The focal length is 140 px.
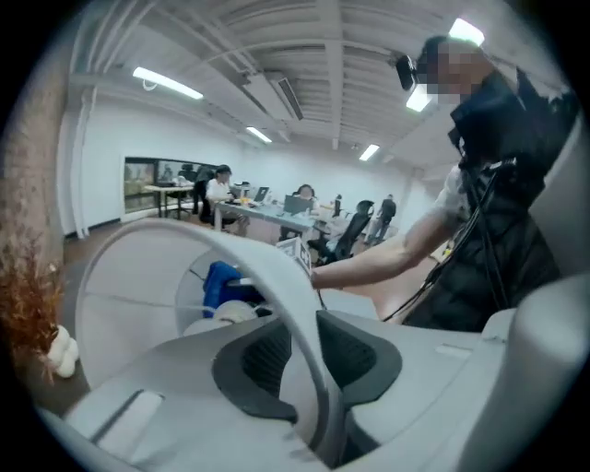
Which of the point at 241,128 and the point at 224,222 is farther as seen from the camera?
the point at 241,128

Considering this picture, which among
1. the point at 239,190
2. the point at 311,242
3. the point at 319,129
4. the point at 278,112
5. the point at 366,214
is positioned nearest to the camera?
the point at 366,214

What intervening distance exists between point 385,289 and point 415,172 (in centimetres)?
411.0

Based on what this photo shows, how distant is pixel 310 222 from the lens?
1513mm

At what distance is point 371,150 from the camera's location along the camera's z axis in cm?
280.4

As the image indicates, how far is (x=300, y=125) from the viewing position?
3.47 m

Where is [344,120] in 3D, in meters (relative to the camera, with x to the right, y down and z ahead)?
(1.079, -2.764, 2.609)

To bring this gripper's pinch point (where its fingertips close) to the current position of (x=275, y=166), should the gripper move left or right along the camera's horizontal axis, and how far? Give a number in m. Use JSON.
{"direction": "left", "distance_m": 0.806}

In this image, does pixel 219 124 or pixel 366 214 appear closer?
pixel 366 214

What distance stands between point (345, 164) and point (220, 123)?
3815 mm

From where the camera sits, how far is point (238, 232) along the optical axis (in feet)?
7.25

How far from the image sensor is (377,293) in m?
1.85

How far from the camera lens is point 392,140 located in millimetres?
2709

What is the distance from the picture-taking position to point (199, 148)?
307.8cm

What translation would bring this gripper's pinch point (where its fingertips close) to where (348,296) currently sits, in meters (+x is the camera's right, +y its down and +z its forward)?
(0.201, 0.193, 0.434)

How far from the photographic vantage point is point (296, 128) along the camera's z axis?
3.70 metres

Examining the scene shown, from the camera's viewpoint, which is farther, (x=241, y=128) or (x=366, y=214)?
(x=241, y=128)

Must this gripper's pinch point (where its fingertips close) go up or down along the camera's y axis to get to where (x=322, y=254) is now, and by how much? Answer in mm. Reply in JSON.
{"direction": "down", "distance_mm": 160}

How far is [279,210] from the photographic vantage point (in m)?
1.73

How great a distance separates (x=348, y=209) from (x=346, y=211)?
0.09 meters

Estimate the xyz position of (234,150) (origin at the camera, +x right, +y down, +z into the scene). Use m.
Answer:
(-2.323, -3.192, 4.351)

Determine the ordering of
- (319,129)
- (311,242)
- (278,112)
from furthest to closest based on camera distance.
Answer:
(319,129)
(278,112)
(311,242)

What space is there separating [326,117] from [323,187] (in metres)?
2.10

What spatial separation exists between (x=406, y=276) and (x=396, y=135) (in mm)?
3229

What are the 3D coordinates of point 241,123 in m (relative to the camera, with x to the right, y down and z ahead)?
(-1.717, -3.516, 3.377)

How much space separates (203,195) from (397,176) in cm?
517.2

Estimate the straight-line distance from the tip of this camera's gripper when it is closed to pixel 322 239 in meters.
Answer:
1.63
